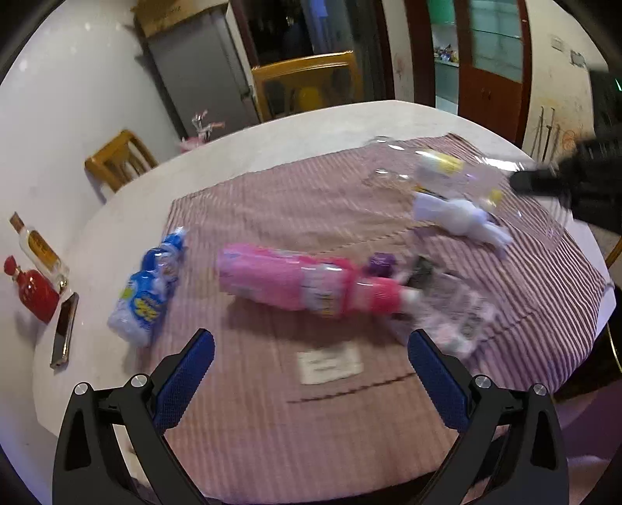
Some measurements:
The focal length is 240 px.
[request] Tell me how far into the scene point (x=299, y=359) sits, measured from the camera. In mm, please. Just the number.
[reply] 191
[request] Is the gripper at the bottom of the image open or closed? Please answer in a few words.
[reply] It is open.
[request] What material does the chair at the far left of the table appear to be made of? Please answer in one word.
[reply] Wood
[request] Which sits in front relative to the camera, the pink bottle at (x=296, y=286) or the pale table at (x=128, y=210)?
[reply] pink bottle
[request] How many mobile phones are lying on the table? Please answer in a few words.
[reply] One phone
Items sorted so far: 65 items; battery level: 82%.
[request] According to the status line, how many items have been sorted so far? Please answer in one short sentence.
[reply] So far, 65 items have been sorted.
